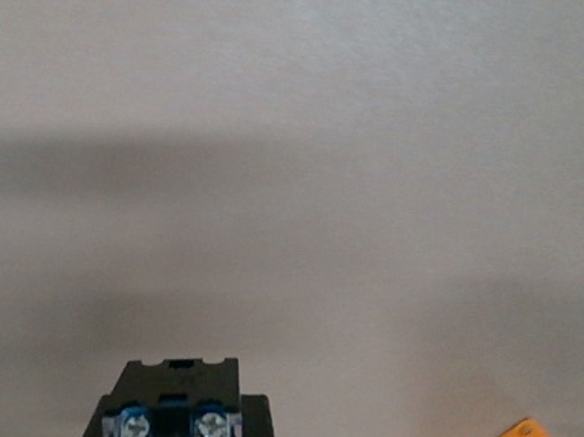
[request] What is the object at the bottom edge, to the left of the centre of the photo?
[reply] It is a black plastic component with metal screws on it.
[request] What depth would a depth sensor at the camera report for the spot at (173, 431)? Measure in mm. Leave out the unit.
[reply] 126
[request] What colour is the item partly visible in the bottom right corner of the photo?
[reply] Orange
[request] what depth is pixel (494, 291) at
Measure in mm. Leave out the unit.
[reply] 307
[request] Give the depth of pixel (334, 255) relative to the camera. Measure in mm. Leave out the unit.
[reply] 296
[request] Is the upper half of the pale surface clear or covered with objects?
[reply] Clear of objects
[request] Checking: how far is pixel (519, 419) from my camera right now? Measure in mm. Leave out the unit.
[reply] 325
